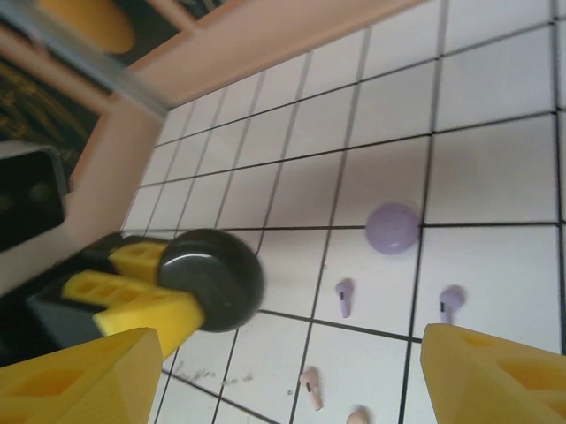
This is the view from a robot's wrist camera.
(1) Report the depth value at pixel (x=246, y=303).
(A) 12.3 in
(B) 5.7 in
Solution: (B) 5.7 in
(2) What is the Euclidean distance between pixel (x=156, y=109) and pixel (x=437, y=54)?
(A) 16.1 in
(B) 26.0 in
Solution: (B) 26.0 in
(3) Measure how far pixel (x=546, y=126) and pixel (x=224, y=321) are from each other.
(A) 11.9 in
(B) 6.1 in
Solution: (A) 11.9 in
